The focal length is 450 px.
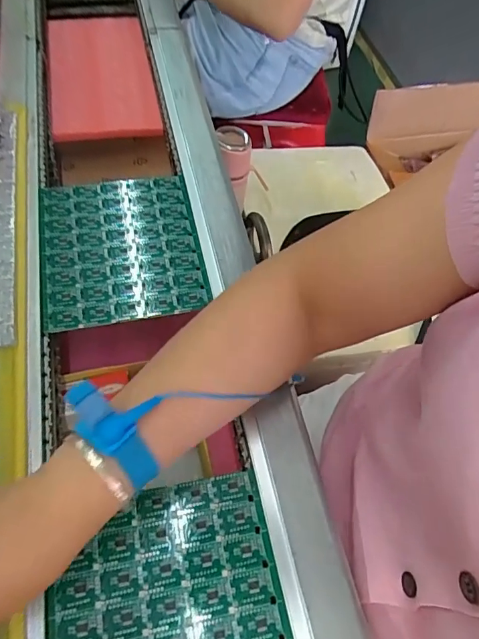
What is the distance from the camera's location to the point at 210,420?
0.989 feet

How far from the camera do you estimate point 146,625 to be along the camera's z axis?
283 mm

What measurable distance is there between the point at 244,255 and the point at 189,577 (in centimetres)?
27.5

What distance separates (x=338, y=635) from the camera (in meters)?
0.276

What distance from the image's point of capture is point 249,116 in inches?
39.66

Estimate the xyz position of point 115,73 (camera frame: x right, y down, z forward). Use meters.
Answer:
(-0.185, -0.366, 0.681)

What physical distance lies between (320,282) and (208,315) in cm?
8.0

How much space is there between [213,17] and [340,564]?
0.987 m

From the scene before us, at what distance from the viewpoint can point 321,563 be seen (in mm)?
301

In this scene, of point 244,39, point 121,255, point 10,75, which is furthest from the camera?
point 244,39

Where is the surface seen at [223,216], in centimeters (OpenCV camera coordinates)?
(-1.6, -10.3, 45.4)

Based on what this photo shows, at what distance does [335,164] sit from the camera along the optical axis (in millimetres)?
863

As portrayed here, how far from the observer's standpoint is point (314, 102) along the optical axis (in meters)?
1.035

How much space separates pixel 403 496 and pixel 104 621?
0.698 feet

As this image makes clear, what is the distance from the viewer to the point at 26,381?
351mm

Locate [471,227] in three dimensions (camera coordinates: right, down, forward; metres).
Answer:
(0.118, -0.047, 0.232)

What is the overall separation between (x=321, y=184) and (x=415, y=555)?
2.171ft

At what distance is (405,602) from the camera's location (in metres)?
0.289

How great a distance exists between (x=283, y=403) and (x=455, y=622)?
6.77 inches

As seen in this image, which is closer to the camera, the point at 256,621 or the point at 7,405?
the point at 256,621

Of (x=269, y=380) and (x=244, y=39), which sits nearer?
(x=269, y=380)

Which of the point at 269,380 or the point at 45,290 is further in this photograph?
the point at 45,290

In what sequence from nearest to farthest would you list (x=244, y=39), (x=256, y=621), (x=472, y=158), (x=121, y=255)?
(x=472, y=158) < (x=256, y=621) < (x=121, y=255) < (x=244, y=39)
